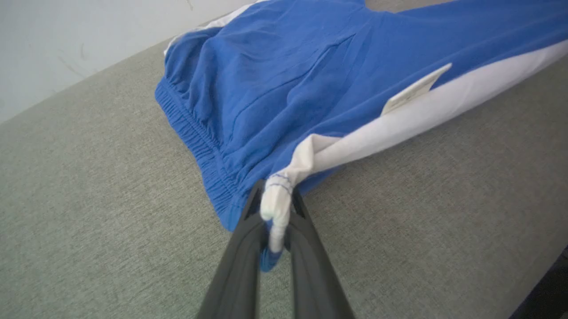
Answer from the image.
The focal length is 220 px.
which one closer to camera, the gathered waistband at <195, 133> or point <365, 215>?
point <365, 215>

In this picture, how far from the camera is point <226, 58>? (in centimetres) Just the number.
19.2

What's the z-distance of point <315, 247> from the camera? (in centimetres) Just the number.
6.6

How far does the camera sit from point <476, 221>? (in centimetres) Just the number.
14.5

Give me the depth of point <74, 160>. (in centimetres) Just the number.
20.1

